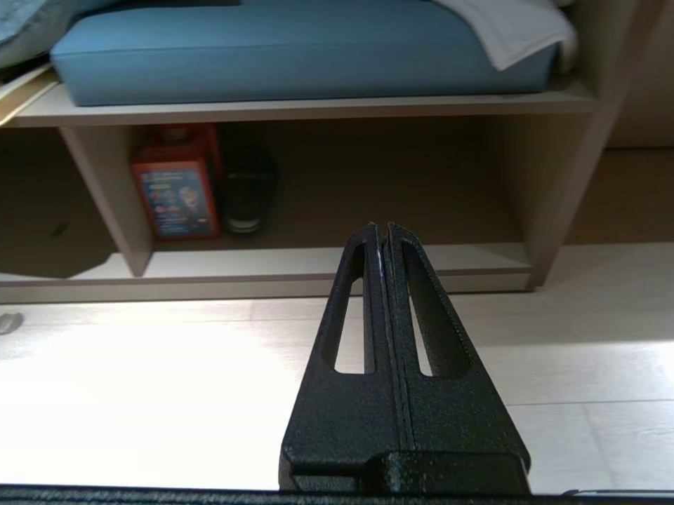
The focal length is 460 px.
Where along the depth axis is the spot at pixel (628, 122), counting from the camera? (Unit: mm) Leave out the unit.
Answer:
1245
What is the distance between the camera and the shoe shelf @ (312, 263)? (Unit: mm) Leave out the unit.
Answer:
926
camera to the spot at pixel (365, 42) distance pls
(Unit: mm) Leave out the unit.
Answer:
636
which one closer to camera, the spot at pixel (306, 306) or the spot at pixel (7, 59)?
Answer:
spot at pixel (7, 59)
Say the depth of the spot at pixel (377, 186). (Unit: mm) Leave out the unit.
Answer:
1087
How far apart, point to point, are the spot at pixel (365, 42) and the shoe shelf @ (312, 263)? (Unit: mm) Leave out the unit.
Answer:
436
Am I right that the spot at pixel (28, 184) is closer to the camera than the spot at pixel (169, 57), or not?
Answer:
nope
